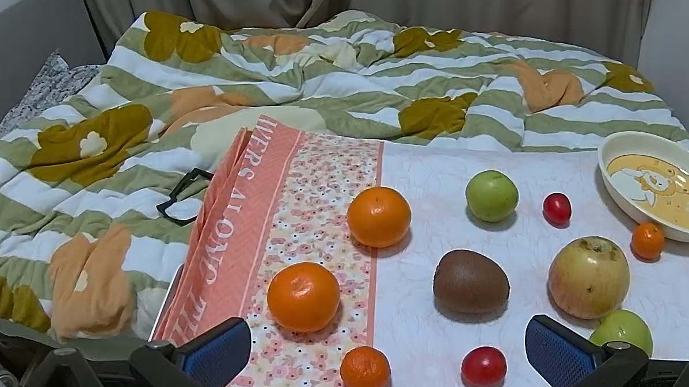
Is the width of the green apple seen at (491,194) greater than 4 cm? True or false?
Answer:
True
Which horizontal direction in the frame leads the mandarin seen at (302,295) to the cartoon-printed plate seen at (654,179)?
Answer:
Right
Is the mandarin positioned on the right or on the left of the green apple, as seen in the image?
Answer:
Left
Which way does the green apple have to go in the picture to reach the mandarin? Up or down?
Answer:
Down
